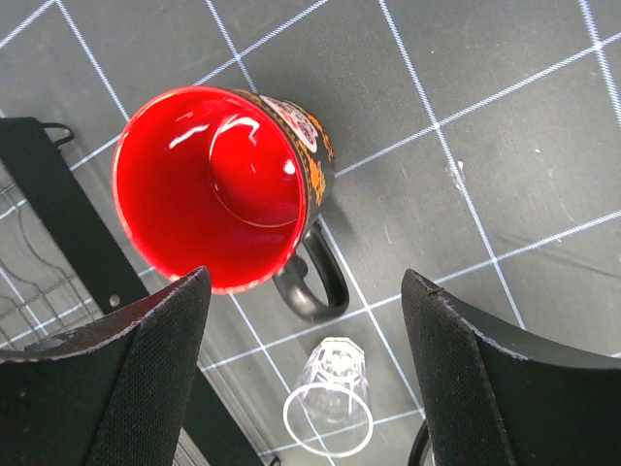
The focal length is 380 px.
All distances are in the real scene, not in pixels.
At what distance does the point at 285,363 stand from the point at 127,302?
145 millimetres

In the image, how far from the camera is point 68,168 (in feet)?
0.965

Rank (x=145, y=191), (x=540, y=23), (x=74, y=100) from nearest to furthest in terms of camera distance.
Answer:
(x=145, y=191) → (x=540, y=23) → (x=74, y=100)

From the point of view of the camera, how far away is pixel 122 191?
19.6cm

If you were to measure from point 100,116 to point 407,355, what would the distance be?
0.320 m

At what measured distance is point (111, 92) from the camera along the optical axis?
0.298 meters

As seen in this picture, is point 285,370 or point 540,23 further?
point 285,370

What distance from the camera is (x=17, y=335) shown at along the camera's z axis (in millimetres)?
393

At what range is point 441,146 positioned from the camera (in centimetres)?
26.5

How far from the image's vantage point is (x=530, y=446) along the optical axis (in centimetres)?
6.5

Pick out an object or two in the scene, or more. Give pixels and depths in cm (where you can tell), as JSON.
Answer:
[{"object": "mug", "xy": [218, 184], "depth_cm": 29.0}, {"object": "clear cup", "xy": [330, 403]}]

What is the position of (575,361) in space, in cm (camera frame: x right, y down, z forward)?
(4.6, 2.2, 6.6)

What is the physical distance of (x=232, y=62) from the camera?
27.5 cm

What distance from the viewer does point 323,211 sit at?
0.964ft

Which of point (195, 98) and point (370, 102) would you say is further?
point (370, 102)

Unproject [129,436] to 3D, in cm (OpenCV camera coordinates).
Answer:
(-4.0, 4.4, 8.2)

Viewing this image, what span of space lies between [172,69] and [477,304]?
0.294 meters

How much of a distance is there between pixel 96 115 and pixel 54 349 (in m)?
0.293
